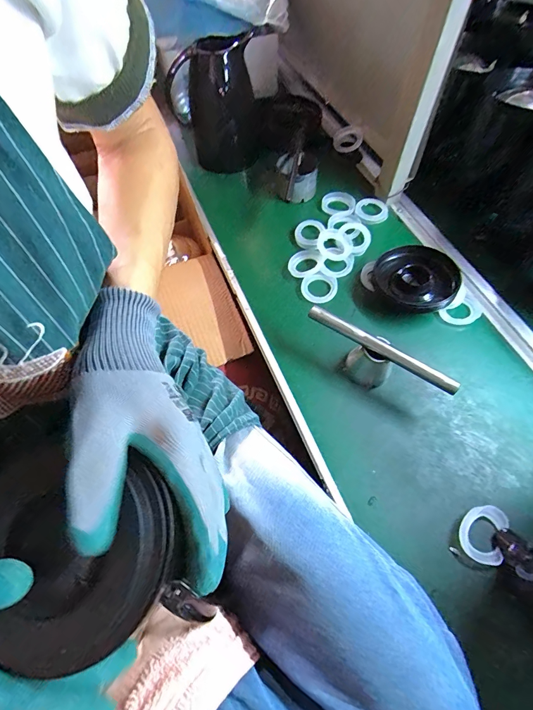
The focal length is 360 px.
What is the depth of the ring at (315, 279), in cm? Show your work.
Opposite edges: (300, 289), (337, 289)
Real size ≈ 6.0 cm
Apparent size = 337 − 300 = 37 px
Depth = focal length × real size / apparent size = 360 × 6.0 / 37 = 58.4 cm
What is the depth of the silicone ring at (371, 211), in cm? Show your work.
Opposite edges: (354, 211), (388, 211)
Real size ≈ 6.1 cm
Apparent size = 388 − 354 = 34 px
Depth = focal length × real size / apparent size = 360 × 6.1 / 34 = 64.6 cm
